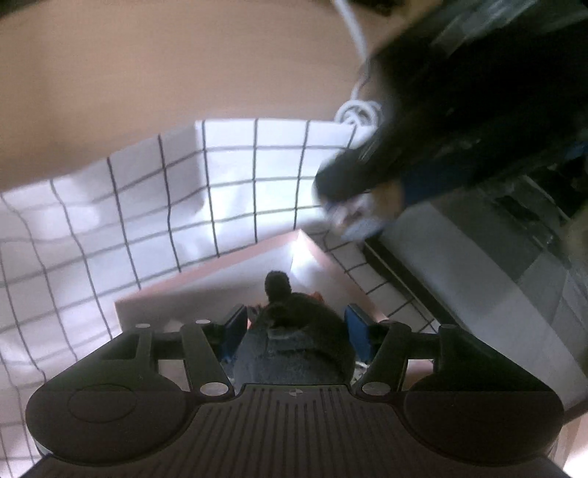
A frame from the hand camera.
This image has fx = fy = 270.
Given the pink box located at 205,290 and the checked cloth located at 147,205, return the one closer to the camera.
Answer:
checked cloth
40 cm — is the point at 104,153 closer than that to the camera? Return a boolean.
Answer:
true
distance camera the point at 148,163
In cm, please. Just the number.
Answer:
18.7
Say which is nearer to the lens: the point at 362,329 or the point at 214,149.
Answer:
point at 362,329
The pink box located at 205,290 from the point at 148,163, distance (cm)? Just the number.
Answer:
12.4
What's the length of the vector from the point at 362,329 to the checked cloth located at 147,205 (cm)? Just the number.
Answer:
19.8
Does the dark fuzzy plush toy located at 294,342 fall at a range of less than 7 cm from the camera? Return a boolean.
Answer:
false
